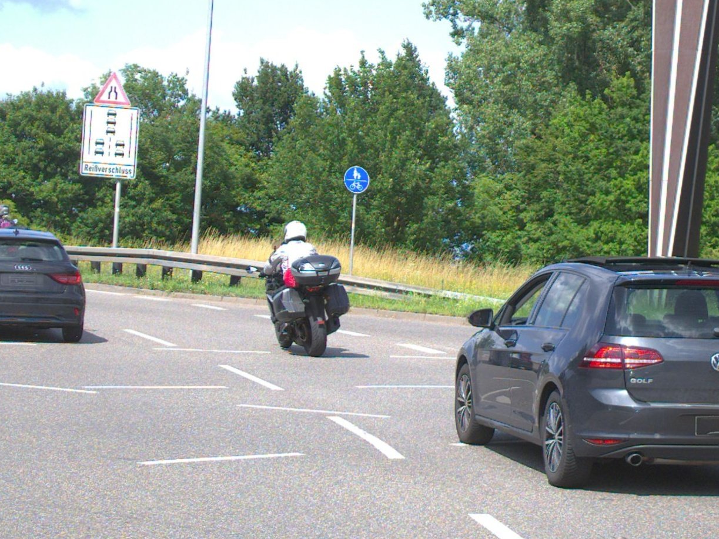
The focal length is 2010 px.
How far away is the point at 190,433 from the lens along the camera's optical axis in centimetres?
1554

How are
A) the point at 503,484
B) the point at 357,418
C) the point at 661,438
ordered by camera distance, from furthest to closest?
the point at 357,418 > the point at 503,484 > the point at 661,438

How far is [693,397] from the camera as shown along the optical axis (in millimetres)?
11820

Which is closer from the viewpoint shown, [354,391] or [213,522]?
[213,522]

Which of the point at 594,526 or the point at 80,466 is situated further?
the point at 80,466

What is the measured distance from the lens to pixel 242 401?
18.7 meters

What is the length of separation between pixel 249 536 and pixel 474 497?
7.22ft

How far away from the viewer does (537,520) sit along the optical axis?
37.4ft

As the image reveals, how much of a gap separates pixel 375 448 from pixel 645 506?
3.43 m

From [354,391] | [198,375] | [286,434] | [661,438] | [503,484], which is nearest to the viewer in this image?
[661,438]

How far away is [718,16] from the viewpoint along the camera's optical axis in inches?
1811

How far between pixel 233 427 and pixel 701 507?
519 centimetres

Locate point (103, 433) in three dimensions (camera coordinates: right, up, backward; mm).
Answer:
(-1956, -1247, -15412)

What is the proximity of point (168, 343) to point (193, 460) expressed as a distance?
1223 cm

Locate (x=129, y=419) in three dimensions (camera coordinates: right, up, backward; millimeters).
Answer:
(-1880, -1226, -16492)

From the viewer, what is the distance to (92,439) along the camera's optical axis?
14.9 metres

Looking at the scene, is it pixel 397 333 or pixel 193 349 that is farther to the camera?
pixel 397 333

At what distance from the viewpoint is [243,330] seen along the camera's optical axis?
29.3m

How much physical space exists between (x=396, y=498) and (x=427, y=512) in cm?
62

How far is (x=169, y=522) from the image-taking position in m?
10.7

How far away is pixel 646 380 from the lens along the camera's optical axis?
1178 cm

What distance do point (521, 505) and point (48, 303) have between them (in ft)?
44.3

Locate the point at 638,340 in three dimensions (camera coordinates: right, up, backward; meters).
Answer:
(1.67, -0.42, -12.09)
